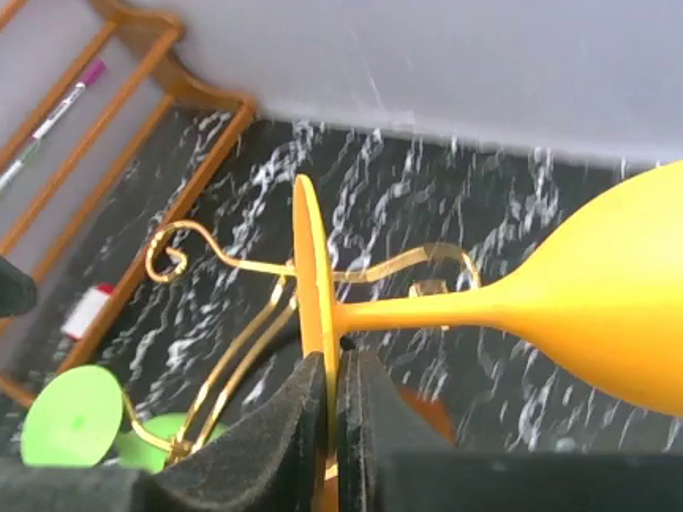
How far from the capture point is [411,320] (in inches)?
6.32

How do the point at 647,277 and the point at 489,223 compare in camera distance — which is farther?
the point at 489,223

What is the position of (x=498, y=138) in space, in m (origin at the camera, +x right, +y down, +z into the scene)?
(0.180, -0.134, 0.709)

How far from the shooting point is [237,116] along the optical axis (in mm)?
887

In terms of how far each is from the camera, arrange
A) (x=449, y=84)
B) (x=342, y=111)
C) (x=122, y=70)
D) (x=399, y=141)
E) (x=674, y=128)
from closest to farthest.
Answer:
(x=674, y=128) < (x=449, y=84) < (x=399, y=141) < (x=342, y=111) < (x=122, y=70)

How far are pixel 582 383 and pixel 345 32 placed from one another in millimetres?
448

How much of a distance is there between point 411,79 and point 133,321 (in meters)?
0.453

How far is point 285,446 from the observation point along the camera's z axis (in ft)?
0.282

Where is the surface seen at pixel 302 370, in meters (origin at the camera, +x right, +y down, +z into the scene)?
(-0.008, 0.023, 0.127)

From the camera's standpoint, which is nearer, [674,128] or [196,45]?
[674,128]

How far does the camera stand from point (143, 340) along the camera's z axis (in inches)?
30.49

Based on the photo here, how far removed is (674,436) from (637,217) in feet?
1.385

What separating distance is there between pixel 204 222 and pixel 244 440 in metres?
0.766

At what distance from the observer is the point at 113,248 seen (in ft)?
2.869

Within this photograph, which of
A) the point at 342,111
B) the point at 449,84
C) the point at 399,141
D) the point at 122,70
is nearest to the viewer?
the point at 449,84

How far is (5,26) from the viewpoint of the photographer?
0.778 meters

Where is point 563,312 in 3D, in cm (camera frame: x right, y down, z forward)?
(5.7, 1.4, 15.6)

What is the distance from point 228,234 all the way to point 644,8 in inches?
20.54

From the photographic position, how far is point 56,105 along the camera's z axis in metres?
0.831

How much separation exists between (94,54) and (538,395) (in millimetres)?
716

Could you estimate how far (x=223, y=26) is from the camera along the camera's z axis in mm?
786

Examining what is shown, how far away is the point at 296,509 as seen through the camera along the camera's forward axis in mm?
91

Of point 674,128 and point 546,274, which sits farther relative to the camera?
point 674,128
